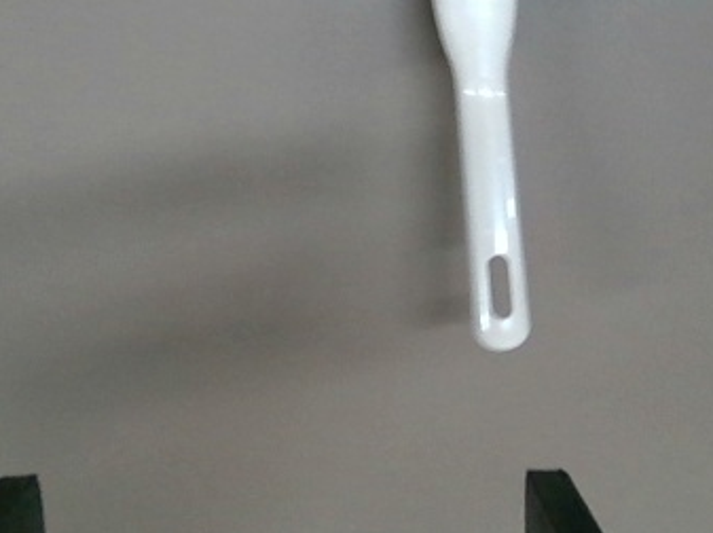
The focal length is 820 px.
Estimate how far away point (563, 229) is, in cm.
44.2
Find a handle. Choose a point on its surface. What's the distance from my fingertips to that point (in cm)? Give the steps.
Where the fingertips would meet: pixel (285, 487), depth ≈ 16.4 cm
Handle: pixel (500, 307), depth ≈ 39.5 cm
Ahead = object depth - fingertip depth = 39.5 - 16.4 = 23.1 cm
Right of the fingertips ≈ 8.8 cm
Down from the fingertips ≈ -0.3 cm
Straight-line distance = √(ahead² + right² + down²) = √(23.1² + 8.8² + (-0.3)²) = 24.7 cm
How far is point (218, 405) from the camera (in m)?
0.464
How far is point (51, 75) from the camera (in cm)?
42.3
